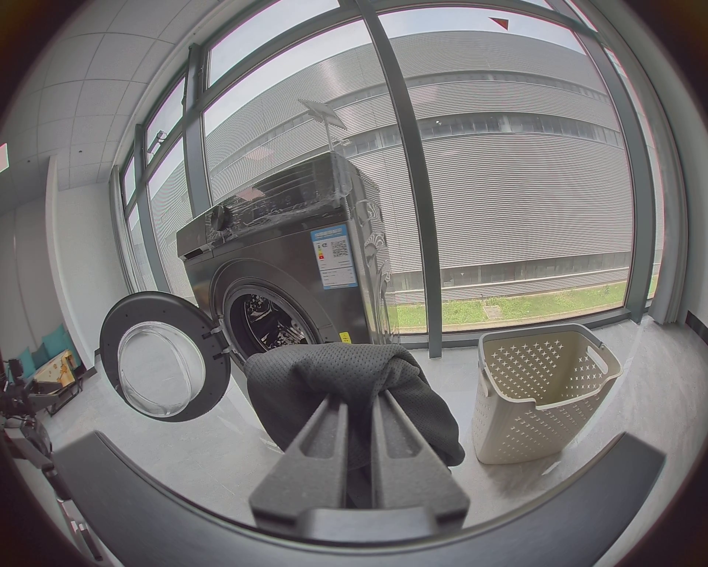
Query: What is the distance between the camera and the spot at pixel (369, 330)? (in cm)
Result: approx. 36.8 cm
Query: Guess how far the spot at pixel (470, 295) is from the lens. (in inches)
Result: approx. 35.4 in
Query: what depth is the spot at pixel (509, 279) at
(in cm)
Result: approx. 80.9 cm
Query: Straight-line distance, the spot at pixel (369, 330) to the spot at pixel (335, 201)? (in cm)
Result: approx. 24.4 cm
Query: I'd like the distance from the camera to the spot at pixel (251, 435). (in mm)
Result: approx. 626 mm
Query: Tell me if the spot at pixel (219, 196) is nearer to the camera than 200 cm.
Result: yes
